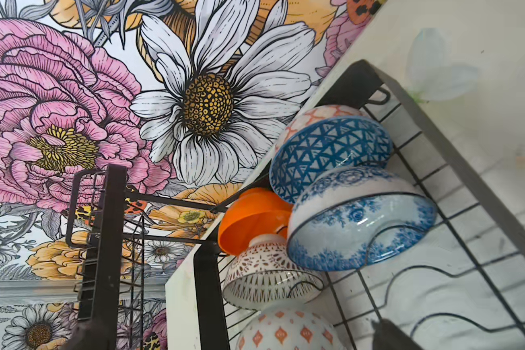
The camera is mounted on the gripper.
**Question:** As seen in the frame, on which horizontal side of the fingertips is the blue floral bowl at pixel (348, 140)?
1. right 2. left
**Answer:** 1. right

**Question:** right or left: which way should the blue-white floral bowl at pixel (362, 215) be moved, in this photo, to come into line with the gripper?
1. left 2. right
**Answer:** 1. left

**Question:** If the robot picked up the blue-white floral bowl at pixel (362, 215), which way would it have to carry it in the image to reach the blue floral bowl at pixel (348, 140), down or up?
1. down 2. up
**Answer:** 2. up

